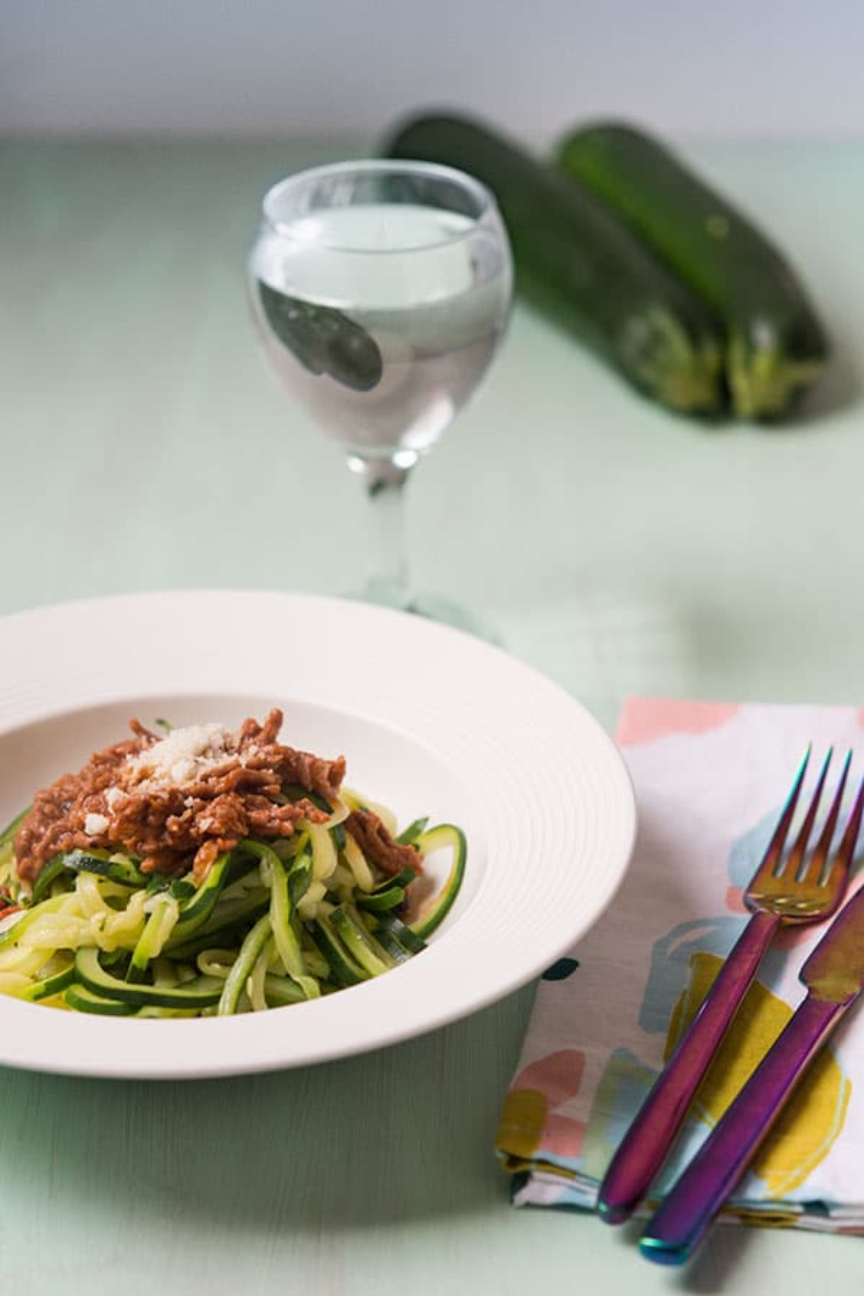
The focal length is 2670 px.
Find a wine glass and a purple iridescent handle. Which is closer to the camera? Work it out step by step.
Wine glass: pixel (383, 324), depth ≈ 81.6 cm
Purple iridescent handle: pixel (681, 1077), depth ≈ 64.7 cm
Compare the depths: 64.7 < 81.6
Answer: purple iridescent handle
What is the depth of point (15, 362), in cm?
109.4
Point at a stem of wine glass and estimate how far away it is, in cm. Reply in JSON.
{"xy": [386, 532], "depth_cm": 89.0}
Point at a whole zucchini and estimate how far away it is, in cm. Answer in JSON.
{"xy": [585, 264], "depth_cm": 112.1}
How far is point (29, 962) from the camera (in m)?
0.677
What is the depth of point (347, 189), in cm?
87.7
